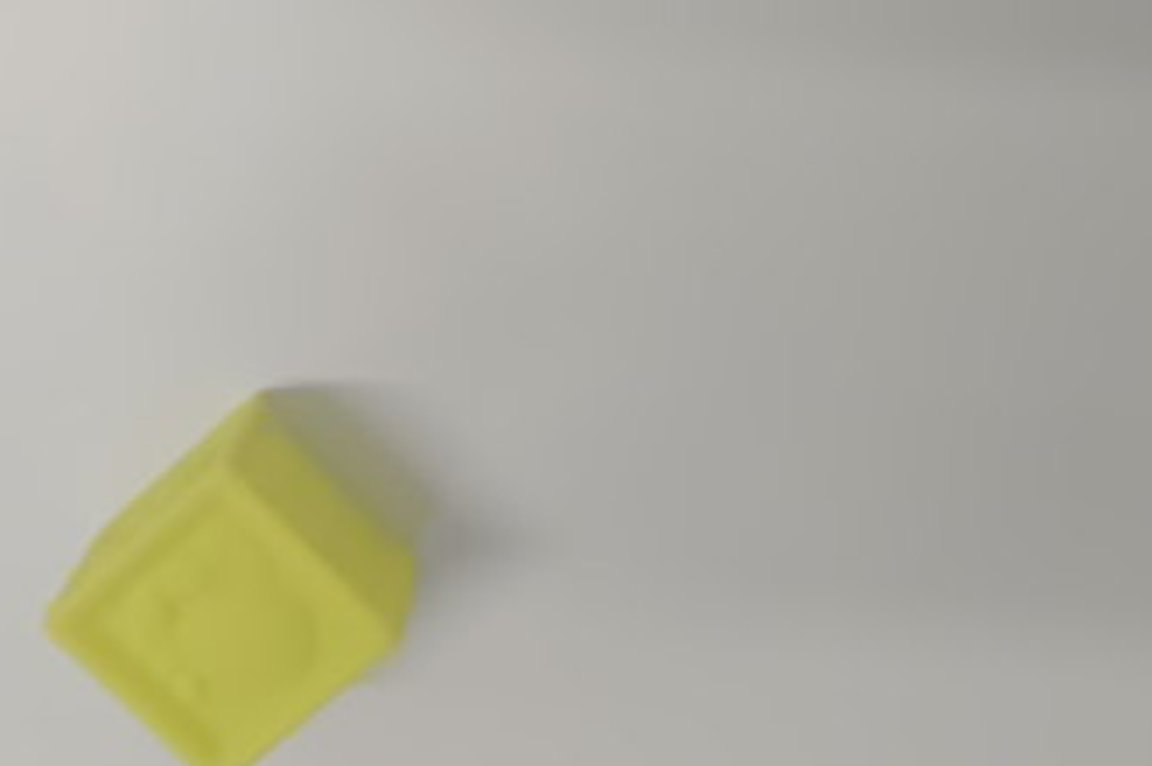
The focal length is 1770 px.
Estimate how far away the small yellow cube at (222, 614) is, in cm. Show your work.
Actual span ~ 6.6 cm
Opposite edges: (128, 702), (351, 495)
Span in pixels = sqrt((351 - 128)**2 + (702 - 495)**2) = 304 px
Distance from the camera = focal length * actual span / span in pixels = 1770 * 6.6 / 304 = 38.4 cm
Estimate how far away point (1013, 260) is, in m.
0.396
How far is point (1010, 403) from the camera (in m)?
0.405
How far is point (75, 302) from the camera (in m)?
0.398
